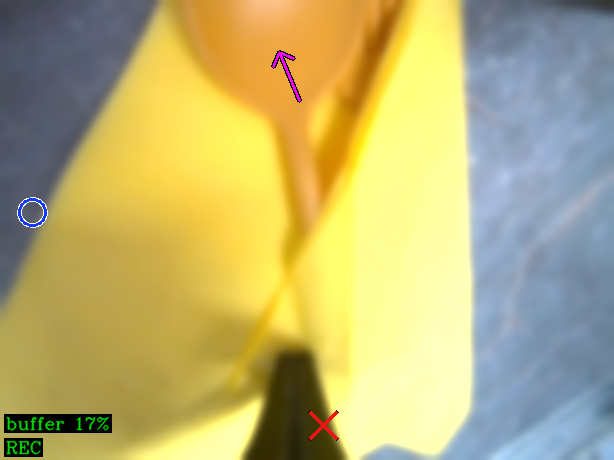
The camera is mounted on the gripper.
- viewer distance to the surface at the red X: 6.4 cm
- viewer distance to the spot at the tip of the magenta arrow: 6.2 cm
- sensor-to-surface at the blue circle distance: 5.9 cm
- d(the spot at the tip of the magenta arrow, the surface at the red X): 8.6 cm
